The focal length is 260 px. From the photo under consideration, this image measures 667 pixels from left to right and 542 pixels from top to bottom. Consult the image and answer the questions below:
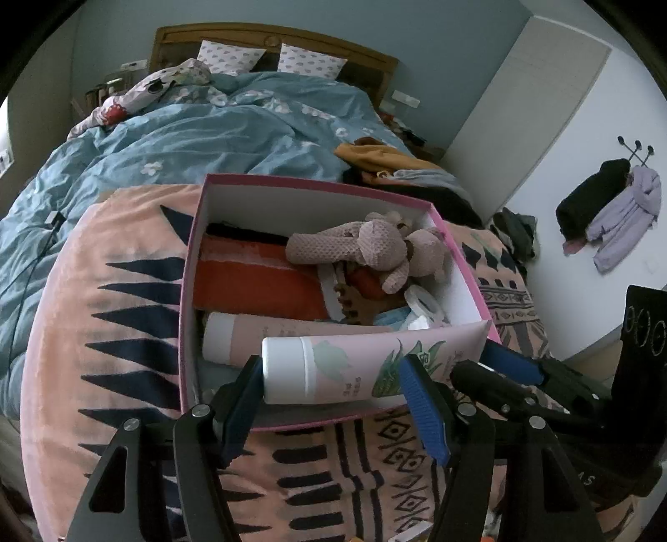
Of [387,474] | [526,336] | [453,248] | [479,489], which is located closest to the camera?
[479,489]

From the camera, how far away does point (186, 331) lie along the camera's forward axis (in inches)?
6.14

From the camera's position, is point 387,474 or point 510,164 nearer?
point 387,474

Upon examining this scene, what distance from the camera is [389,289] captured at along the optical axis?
0.266m

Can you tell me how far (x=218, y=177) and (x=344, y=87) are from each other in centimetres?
136.9

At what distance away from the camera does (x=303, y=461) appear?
0.210m

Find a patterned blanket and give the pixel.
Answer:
[104,300]

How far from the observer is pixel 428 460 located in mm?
229

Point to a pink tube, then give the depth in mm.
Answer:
(359, 367), 114 mm

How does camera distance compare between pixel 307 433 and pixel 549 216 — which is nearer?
pixel 307 433

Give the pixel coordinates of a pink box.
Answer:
(190, 267)

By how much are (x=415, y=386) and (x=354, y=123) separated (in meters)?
1.364

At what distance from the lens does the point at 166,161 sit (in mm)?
420

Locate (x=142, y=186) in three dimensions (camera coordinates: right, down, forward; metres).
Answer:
(-0.340, -0.189, 0.330)

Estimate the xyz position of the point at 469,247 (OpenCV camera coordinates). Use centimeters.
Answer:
(30.1, -10.5, 51.3)

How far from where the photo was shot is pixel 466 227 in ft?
1.921

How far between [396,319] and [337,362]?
7.19 inches

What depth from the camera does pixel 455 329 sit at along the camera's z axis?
0.457 ft

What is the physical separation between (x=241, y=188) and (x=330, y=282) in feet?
0.470

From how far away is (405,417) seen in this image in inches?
10.46
